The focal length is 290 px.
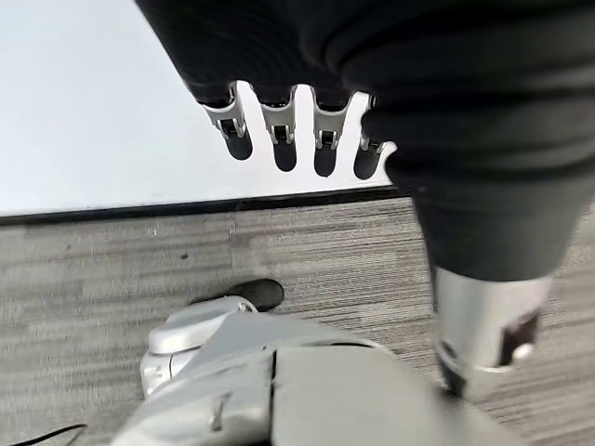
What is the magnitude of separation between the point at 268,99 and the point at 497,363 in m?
0.131

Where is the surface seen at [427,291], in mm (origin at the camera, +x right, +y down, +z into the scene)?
(271, 114, 633)

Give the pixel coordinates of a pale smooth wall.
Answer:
[92,111]

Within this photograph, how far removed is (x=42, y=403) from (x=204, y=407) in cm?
64.7

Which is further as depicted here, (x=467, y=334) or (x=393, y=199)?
(x=393, y=199)

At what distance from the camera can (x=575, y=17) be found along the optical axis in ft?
0.115

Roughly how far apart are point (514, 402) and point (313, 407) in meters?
0.737

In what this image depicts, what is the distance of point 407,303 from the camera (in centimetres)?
62.2

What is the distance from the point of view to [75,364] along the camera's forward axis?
20.73 inches

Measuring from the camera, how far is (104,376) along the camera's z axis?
52.8cm

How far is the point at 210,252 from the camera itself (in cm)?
59.5

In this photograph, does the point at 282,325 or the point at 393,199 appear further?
the point at 393,199

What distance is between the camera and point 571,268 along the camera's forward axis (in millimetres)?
679

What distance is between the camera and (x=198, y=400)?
0.292 feet

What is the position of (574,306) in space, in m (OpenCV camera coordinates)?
(0.619, 0.154, 0.659)

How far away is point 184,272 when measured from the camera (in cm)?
58.1

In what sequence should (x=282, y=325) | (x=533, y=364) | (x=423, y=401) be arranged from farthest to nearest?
(x=533, y=364) > (x=282, y=325) > (x=423, y=401)

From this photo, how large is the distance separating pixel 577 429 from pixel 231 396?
0.869 m
